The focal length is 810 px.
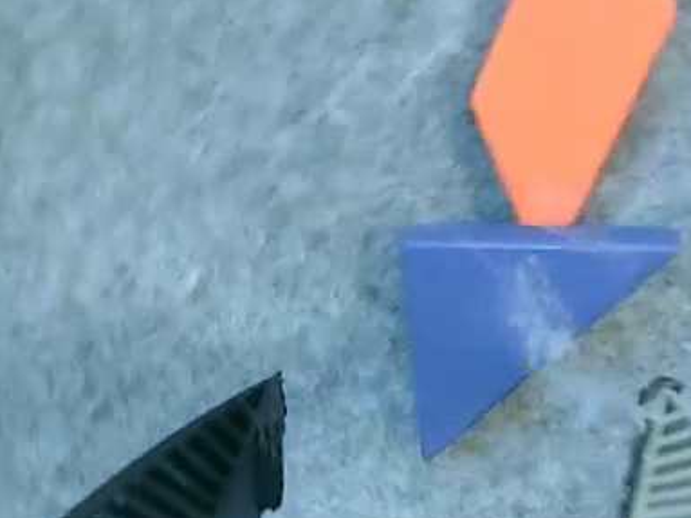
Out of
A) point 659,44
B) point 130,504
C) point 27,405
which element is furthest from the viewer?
point 27,405

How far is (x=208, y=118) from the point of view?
0.157m

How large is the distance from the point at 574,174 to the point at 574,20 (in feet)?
0.082

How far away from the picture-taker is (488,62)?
138 millimetres

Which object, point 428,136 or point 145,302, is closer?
point 428,136

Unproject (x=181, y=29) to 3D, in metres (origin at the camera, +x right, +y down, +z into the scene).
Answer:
(-0.031, -0.043, 0.153)

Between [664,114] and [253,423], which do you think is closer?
[253,423]

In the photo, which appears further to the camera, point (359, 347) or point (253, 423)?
point (359, 347)

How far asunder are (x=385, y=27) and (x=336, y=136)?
22 mm

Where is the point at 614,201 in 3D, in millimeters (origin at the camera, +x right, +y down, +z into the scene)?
(48, -10, 148)

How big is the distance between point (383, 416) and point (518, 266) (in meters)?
0.049

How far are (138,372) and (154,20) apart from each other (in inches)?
2.92

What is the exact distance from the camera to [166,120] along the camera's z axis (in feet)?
0.522

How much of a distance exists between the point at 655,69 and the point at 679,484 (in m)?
0.076

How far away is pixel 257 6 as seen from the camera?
0.149 metres

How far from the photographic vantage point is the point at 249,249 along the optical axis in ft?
0.537

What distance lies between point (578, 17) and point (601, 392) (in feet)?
0.234

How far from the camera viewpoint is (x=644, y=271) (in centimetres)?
13.3

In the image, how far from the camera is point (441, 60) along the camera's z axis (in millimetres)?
146

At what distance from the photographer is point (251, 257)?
16.4cm

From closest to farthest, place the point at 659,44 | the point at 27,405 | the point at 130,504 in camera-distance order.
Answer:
1. the point at 130,504
2. the point at 659,44
3. the point at 27,405

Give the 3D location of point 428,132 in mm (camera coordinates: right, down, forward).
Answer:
(15, -23, 150)

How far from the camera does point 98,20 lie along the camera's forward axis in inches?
6.14
